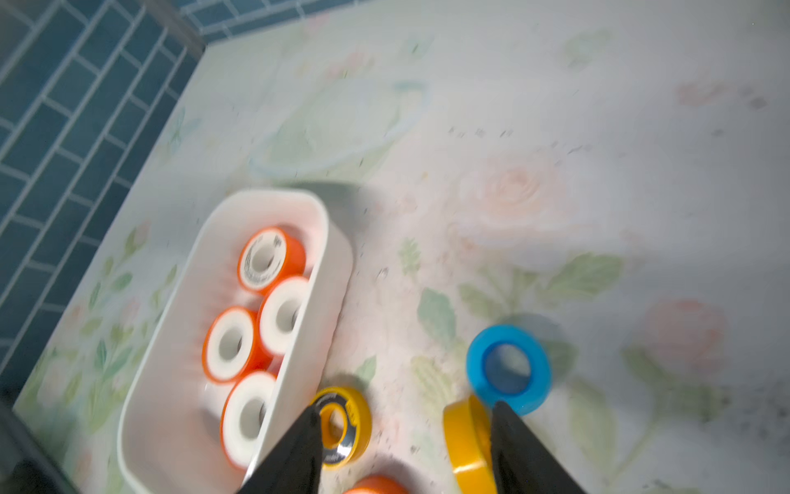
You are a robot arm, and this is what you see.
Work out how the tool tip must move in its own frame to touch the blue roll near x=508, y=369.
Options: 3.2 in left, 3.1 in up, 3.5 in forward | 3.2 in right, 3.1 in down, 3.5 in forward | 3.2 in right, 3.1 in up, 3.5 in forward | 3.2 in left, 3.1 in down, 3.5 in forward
3.2 in right, 3.1 in down, 3.5 in forward
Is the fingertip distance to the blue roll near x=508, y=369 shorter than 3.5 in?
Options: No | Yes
No
